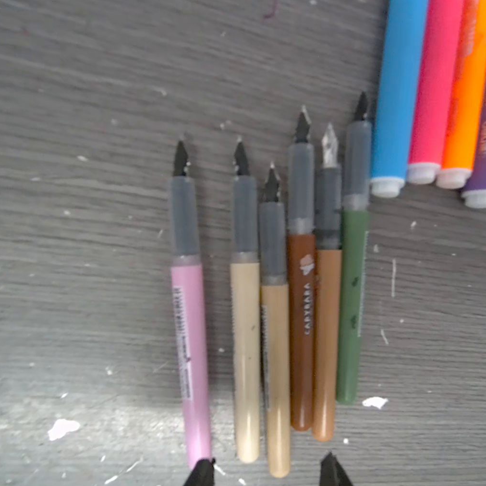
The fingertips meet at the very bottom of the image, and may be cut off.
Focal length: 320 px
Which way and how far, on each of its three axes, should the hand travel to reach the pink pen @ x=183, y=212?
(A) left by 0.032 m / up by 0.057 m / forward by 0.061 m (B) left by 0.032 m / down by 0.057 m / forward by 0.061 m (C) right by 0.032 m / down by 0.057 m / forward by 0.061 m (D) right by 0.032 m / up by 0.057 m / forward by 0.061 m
(A) left by 0.032 m / up by 0.057 m / forward by 0.061 m
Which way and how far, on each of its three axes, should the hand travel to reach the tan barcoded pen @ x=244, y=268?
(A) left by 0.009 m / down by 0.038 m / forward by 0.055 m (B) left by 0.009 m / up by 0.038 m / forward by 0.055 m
(B) left by 0.009 m / up by 0.038 m / forward by 0.055 m
